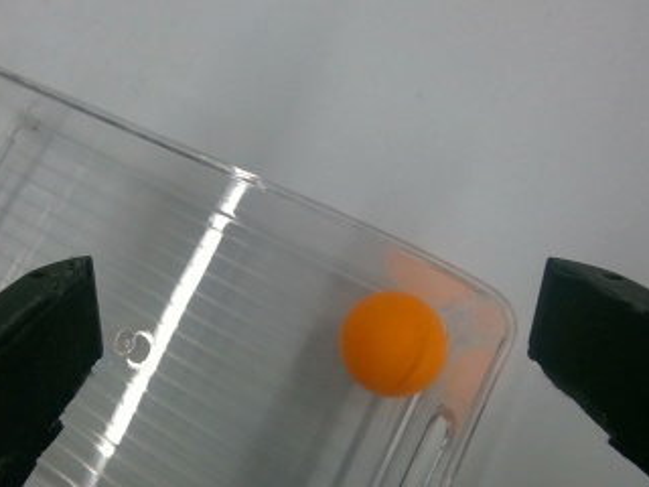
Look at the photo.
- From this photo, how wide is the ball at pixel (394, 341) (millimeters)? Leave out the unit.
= 39
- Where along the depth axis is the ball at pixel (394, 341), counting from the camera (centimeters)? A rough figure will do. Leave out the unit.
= 16
